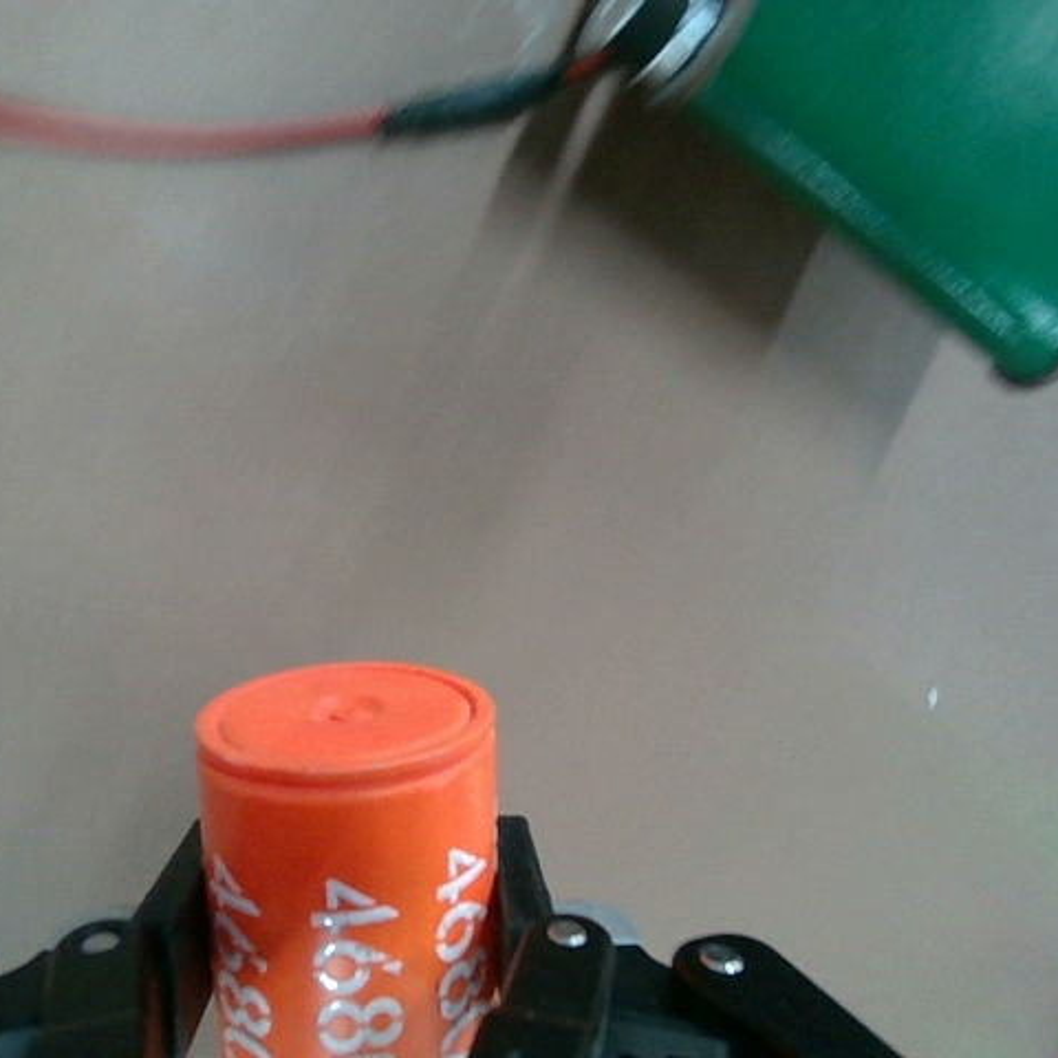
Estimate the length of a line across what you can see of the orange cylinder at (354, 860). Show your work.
True size ~ 4.1 cm
Edge pixels: (206, 860), (494, 860)
Size in the image = 494 - 206 = 288 px
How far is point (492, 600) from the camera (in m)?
0.281
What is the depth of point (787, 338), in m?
0.307
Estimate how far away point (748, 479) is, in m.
0.310
